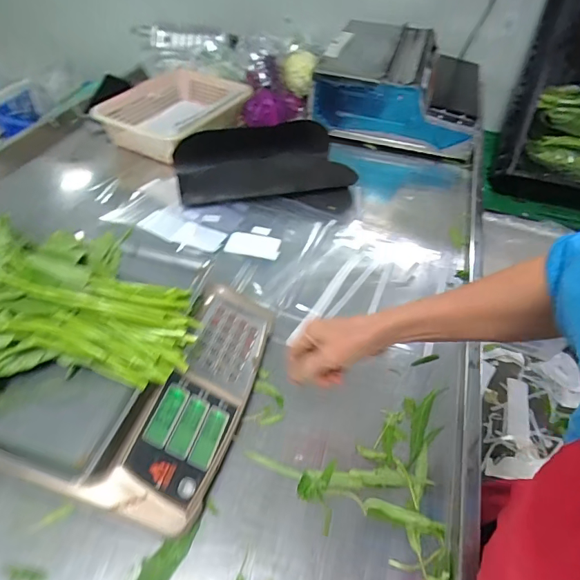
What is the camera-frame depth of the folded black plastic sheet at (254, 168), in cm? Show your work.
Edge pixels: (179, 194), (356, 173)
Real span parallel to the image plane: about 38.9 cm
Span in the image = sqrt((356 - 179)^2 + (194 - 173)^2) = 178 px
Focal length: about 410 px
Depth = focal length * real span / span in the image = 410 * 38.9 / 178 = 89.6 cm
